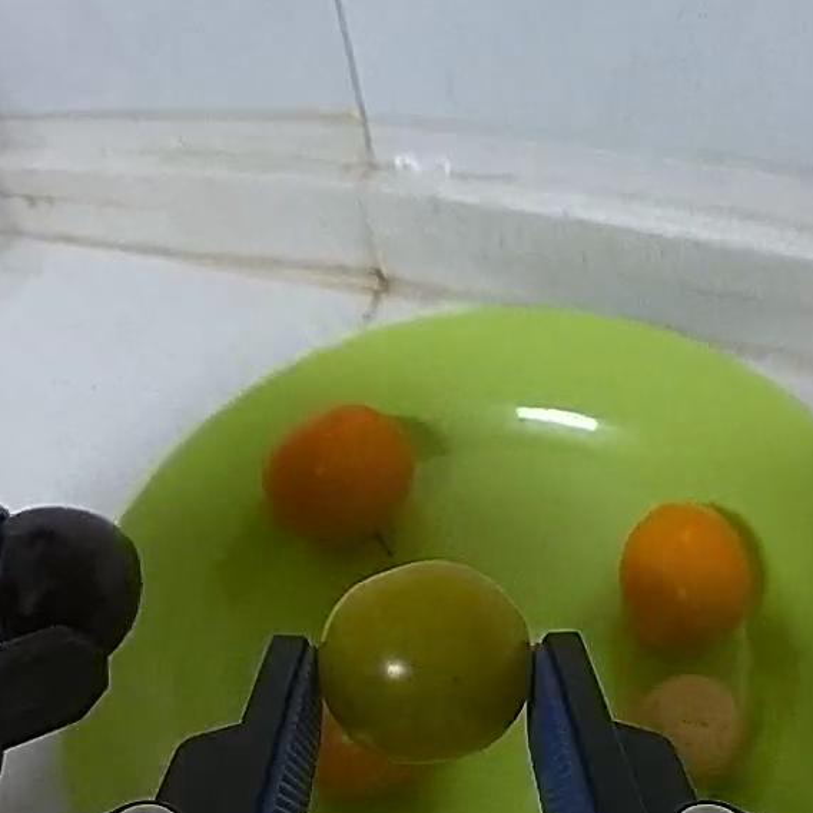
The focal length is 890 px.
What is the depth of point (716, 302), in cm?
26.8
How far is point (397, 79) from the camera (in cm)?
27.1
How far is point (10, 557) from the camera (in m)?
0.138
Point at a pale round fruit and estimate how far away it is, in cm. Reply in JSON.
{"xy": [689, 714], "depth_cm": 17.4}
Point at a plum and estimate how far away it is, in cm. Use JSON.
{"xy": [66, 574], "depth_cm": 13.7}
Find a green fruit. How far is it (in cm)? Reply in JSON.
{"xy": [425, 656], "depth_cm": 11.1}
